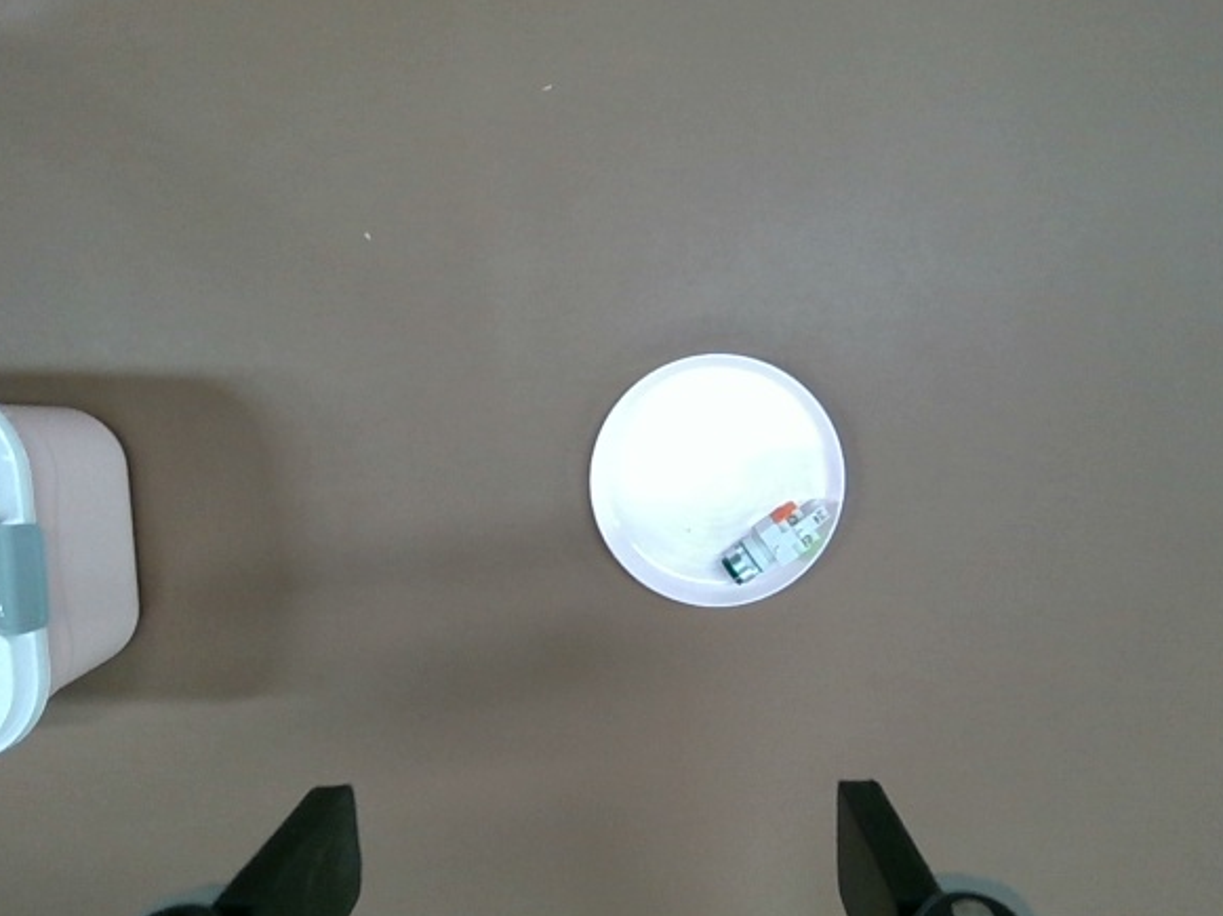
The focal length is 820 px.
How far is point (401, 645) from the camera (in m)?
0.633
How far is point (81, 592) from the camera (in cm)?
54.2
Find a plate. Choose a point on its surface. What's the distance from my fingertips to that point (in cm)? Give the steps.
Where the fingertips would meet: pixel (597, 799), depth ≈ 16.4 cm
Plate: pixel (718, 441), depth ≈ 59.9 cm
Forward = object depth − fingertip depth = 59.9 − 16.4 = 43.5 cm
Right of the fingertips ≈ 6.0 cm
Down from the fingertips ≈ -10.5 cm
Straight-line distance = √(forward² + right² + down²) = √(43.5² + 6.0² + (-10.5)²) = 45.1 cm
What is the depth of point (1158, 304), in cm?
58.3
